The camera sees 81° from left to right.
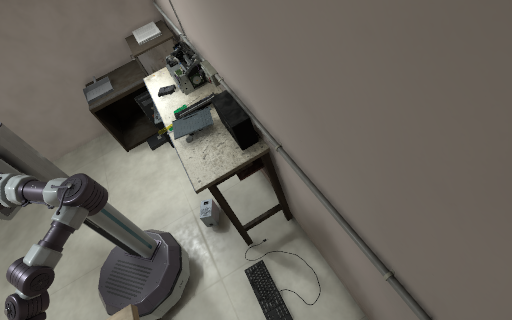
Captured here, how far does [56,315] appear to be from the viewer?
2.027m

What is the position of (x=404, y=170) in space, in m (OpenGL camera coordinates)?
(0.244, -0.017, -0.495)

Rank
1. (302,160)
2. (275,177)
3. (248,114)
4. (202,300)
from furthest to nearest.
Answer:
(202,300) → (275,177) → (248,114) → (302,160)

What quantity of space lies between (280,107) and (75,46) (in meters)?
2.503

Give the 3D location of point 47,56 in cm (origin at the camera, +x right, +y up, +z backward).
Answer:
(-178.7, 88.7, -258.3)

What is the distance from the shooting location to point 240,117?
1.362m

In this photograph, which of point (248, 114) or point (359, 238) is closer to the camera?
point (359, 238)

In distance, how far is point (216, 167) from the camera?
144.4 cm

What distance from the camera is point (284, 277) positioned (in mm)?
1780

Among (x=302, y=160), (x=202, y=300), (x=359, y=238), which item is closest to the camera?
(x=359, y=238)

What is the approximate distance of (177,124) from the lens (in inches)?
64.34

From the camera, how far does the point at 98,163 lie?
2.941 metres

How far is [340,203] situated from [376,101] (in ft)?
1.656

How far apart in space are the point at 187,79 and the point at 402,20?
1649mm

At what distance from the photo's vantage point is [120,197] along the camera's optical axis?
256.6 centimetres

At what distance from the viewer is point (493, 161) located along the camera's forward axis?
326mm

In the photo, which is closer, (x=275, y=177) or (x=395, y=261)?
(x=395, y=261)

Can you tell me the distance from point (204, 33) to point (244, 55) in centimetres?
53.2

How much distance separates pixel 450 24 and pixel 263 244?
5.895 ft

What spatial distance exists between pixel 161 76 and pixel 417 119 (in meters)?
2.027

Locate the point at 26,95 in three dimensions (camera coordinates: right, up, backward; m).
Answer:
(-2.049, 0.576, -2.690)

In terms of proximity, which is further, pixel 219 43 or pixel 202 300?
pixel 202 300

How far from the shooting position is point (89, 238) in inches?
93.43
